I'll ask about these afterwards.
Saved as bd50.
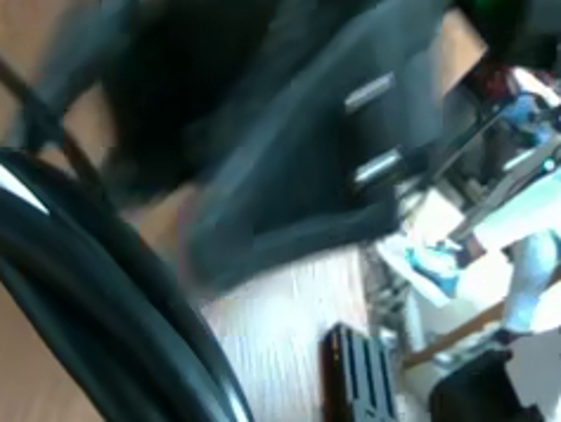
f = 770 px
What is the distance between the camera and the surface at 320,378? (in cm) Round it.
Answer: 67 cm.
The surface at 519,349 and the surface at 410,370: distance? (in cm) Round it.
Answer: 208 cm.
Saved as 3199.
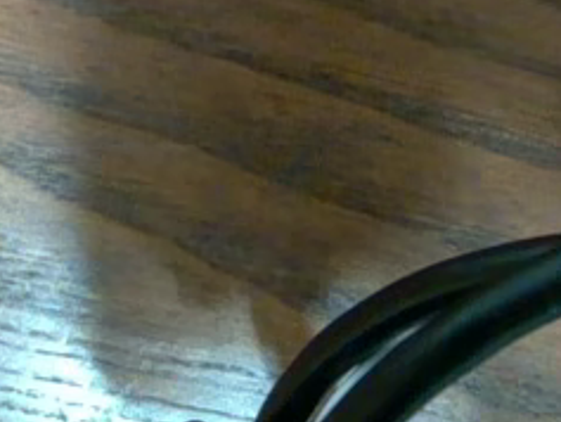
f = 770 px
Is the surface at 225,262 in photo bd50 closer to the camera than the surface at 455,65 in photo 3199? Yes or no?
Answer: No.
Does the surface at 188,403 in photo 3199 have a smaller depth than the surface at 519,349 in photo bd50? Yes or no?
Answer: Yes.
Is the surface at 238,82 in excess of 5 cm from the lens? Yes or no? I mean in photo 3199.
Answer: Yes.
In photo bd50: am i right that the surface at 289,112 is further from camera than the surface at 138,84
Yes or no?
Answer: No.
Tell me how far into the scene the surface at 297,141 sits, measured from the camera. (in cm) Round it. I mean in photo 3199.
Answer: 11 cm.
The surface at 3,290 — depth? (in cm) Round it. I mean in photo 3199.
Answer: 11 cm.
